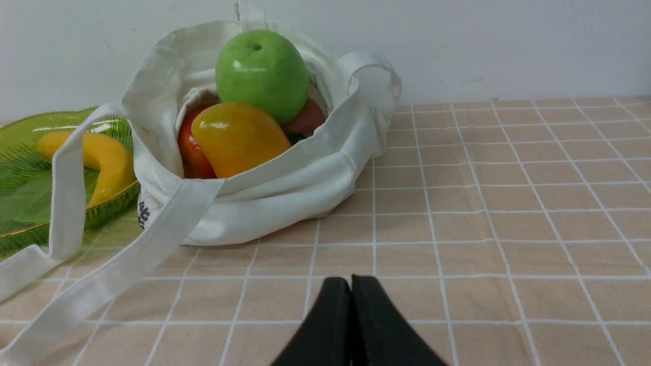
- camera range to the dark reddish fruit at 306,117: 0.43 m
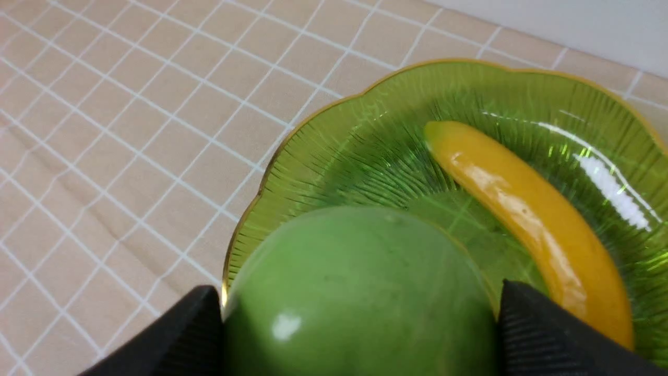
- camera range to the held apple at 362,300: 0.10 m
